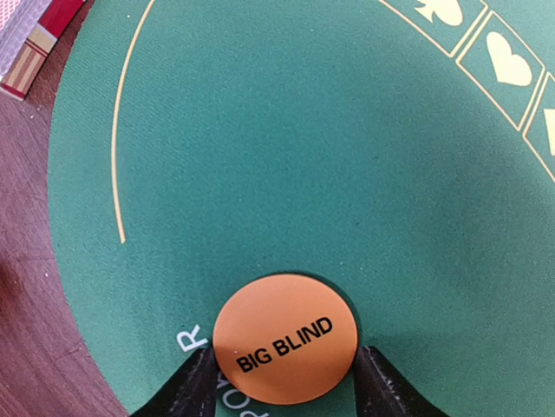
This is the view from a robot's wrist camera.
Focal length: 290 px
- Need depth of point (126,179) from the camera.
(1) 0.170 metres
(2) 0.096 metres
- (2) 0.096 metres
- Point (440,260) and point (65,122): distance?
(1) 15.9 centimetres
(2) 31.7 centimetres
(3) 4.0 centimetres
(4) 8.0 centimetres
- (1) 15.9 centimetres
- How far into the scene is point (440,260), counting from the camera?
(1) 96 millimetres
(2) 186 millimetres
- (1) 96 millimetres
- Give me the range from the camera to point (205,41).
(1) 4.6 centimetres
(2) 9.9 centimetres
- (2) 9.9 centimetres
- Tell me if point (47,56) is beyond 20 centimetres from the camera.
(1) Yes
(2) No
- (2) No
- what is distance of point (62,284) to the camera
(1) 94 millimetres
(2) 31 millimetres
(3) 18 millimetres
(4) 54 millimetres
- (1) 94 millimetres
